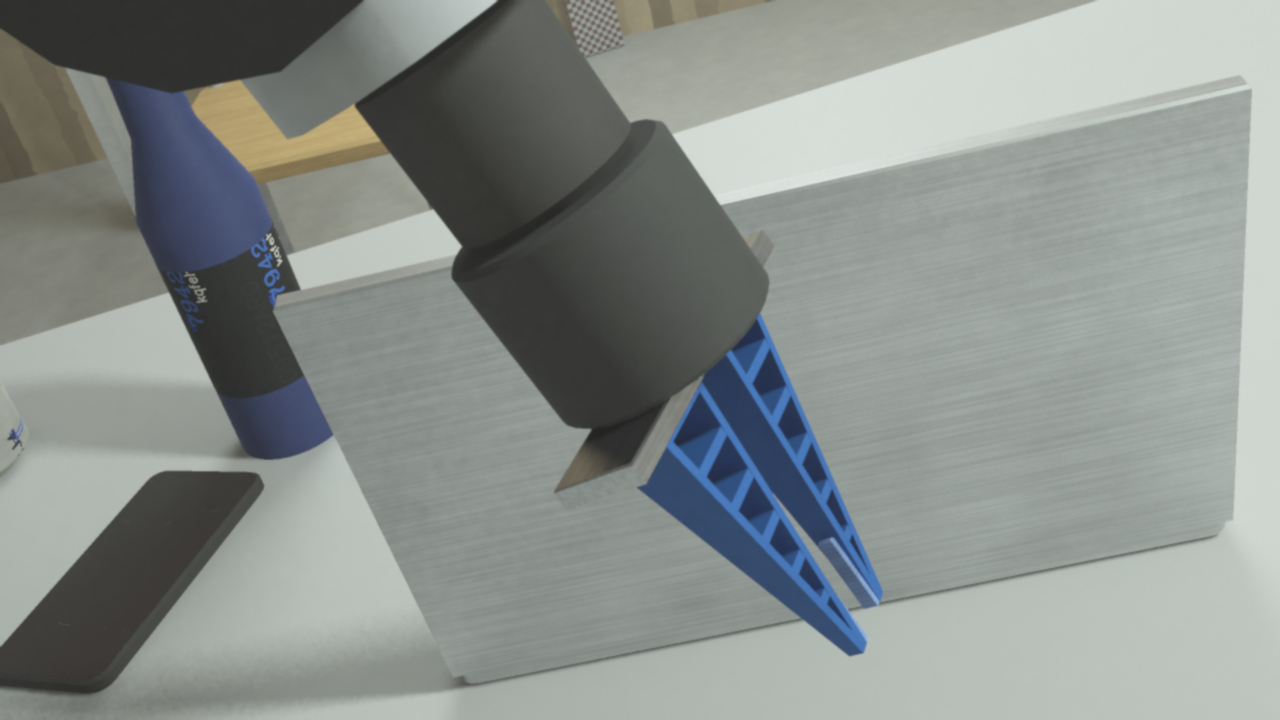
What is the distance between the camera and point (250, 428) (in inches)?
29.48

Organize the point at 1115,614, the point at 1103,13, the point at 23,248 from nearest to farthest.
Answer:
the point at 1115,614 → the point at 1103,13 → the point at 23,248

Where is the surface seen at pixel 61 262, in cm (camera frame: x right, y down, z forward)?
(-125.1, -21.1, 314.6)

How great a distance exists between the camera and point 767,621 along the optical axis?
22.34 inches

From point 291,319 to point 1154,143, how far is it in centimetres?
27.3

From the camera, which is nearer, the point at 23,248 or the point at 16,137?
the point at 23,248

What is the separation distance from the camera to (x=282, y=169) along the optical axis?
206.6cm

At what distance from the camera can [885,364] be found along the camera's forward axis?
1.604 ft

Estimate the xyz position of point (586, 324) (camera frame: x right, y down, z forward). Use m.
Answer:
(-0.012, -0.008, 0.316)

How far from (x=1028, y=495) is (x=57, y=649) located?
1.404 ft

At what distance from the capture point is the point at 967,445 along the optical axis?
0.52 m

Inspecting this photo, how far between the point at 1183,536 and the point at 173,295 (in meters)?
0.47

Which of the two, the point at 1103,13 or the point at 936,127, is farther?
the point at 1103,13

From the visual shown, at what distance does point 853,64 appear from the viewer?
9.968 ft

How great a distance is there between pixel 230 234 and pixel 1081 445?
40.4 cm

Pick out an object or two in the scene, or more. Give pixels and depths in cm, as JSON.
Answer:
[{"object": "phone", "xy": [126, 581], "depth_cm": 68.3}]

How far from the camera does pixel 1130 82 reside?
2.916 feet

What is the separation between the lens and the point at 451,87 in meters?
0.30
